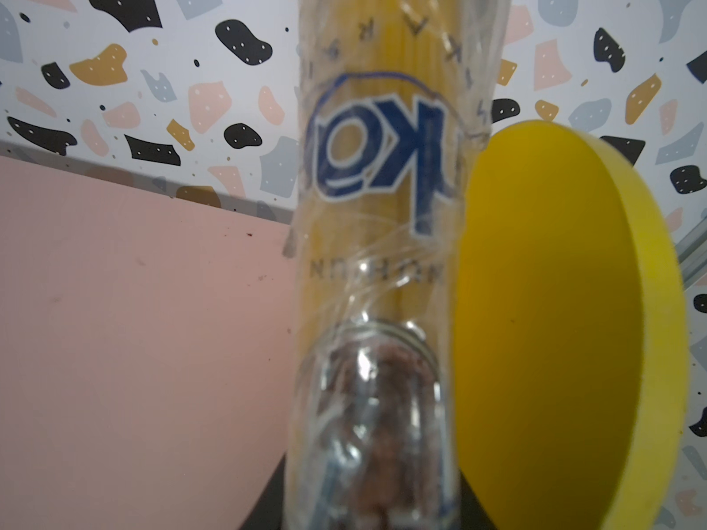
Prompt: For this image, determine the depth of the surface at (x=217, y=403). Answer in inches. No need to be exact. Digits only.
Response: 6

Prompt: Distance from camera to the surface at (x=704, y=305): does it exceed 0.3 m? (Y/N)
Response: Y

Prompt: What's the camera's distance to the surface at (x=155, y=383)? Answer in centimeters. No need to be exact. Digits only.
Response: 14

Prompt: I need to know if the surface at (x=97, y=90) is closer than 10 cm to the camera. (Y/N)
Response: N

